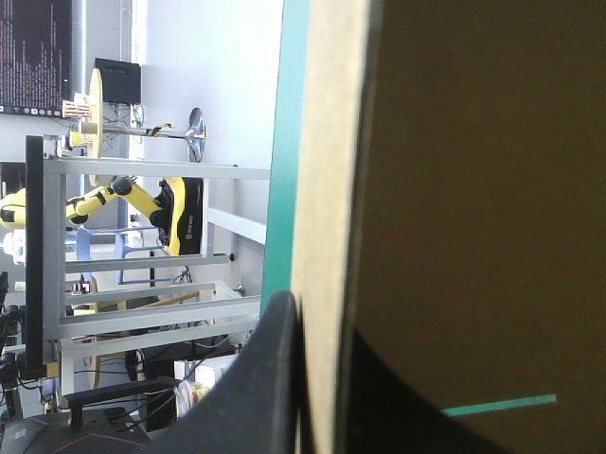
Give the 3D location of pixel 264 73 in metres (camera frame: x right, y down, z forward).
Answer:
(-0.189, -0.709, 2.543)

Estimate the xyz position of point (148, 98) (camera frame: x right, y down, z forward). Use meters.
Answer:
(-1.531, -1.064, 4.763)

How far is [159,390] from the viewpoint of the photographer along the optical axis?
149.0cm

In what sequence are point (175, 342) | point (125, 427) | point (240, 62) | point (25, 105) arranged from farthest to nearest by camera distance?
point (25, 105) > point (240, 62) > point (175, 342) > point (125, 427)

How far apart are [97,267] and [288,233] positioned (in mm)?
2115

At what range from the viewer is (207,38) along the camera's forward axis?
10.893 feet

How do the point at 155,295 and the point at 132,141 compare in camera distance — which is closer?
the point at 155,295

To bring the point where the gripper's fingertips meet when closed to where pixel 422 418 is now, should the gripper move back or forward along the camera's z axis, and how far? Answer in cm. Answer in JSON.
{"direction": "back", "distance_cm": 5.5}

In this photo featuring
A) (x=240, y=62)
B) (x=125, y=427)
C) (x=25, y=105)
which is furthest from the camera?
(x=25, y=105)

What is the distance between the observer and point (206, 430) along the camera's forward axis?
6.4 centimetres

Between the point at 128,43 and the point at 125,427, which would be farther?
the point at 128,43

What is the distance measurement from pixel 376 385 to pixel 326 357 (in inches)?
0.44

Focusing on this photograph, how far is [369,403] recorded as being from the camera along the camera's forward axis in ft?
0.230

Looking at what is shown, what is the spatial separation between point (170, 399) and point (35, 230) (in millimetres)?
693

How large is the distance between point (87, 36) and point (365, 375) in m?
5.128

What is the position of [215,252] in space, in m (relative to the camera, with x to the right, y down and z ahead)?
(-0.555, 0.321, 3.091)

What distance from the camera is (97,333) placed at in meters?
1.663

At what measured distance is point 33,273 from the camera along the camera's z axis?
4.543 feet

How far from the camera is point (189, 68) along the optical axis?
3637 mm

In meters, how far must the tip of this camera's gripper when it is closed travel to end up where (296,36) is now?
0.469

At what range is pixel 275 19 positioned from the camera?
245.5 centimetres

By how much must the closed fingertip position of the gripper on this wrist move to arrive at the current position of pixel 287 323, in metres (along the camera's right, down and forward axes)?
(-0.004, -0.006, -0.022)

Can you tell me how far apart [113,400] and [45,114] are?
12.353 ft

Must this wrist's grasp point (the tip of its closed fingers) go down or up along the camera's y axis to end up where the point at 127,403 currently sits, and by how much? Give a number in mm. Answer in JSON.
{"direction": "down", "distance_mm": 594}

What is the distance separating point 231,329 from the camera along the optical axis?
2.053m

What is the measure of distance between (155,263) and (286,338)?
2757 mm

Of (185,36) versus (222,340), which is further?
(185,36)
